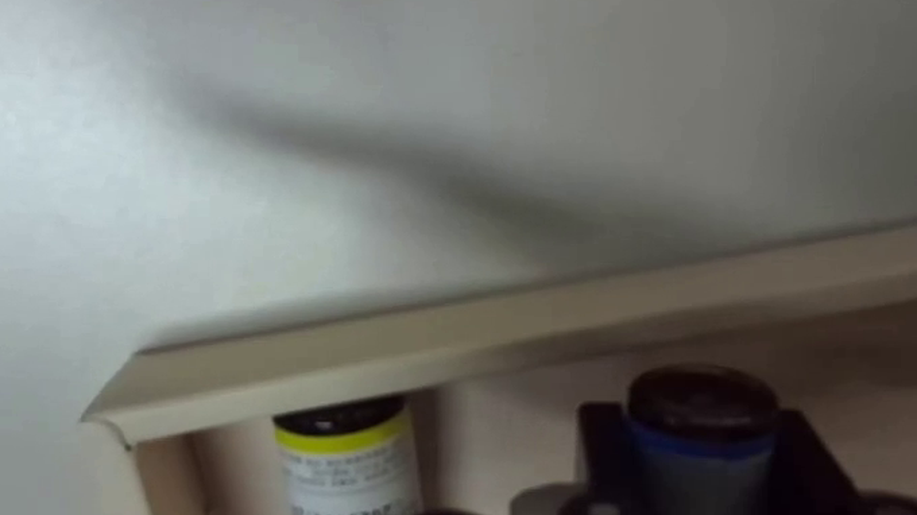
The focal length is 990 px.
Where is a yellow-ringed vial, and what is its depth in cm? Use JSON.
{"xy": [349, 499], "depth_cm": 17.3}
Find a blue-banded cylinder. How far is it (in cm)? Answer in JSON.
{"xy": [708, 514], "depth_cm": 14.8}
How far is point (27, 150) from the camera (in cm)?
16.7
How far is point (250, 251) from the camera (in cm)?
17.7
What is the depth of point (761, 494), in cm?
15.0
